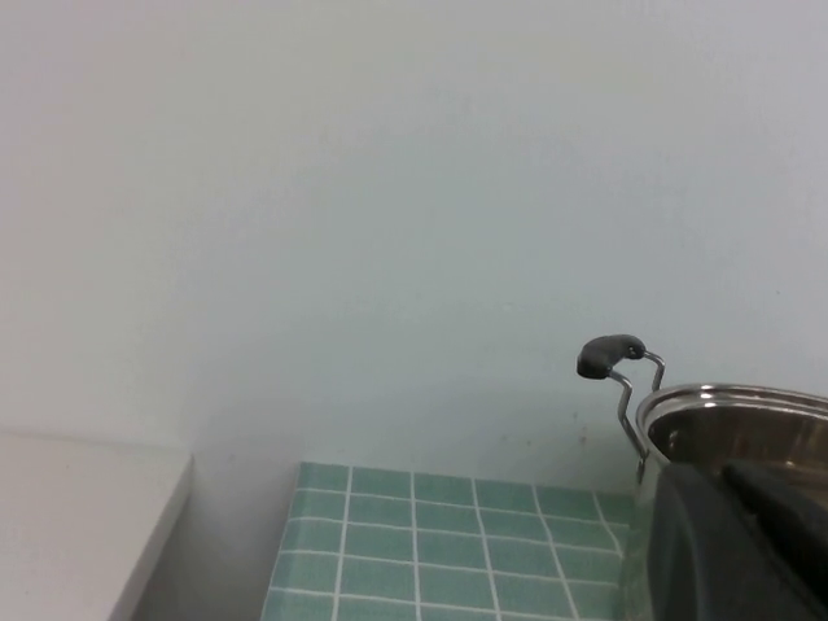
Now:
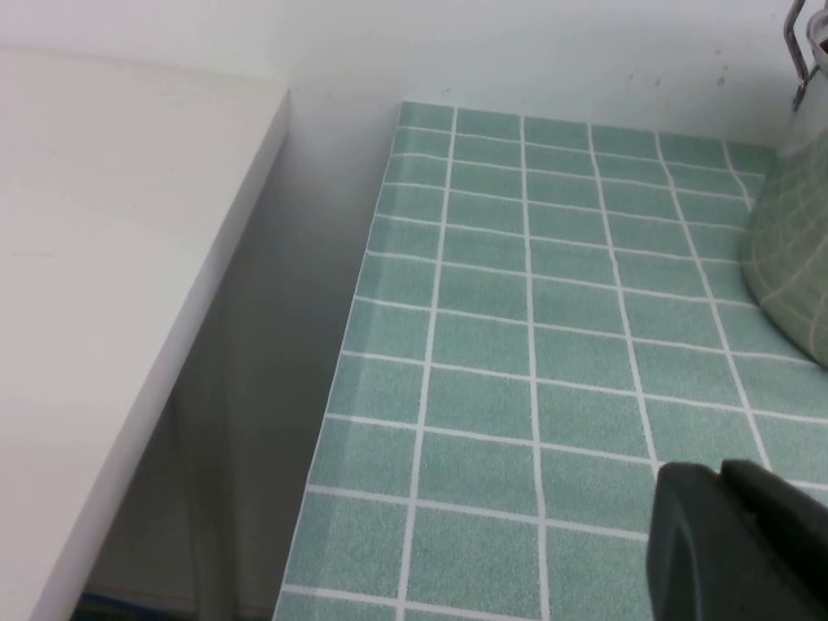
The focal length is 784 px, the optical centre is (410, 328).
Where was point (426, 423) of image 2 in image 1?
out of view
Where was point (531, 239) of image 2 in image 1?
[422, 606]
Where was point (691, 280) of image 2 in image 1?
out of view
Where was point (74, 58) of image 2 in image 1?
out of view
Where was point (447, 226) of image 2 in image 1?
[341, 595]
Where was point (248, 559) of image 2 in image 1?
out of view
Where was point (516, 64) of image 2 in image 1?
[403, 428]
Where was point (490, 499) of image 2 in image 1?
out of view
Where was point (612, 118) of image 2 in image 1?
[493, 473]
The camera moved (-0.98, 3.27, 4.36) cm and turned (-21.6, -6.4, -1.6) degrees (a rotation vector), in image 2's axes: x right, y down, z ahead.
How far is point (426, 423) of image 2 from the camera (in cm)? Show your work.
In image 1: out of view, so can't triangulate
Depth ≈ 32.9 cm
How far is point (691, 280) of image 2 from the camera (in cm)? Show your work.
In image 1: out of view, so can't triangulate
Depth ≈ 43.3 cm
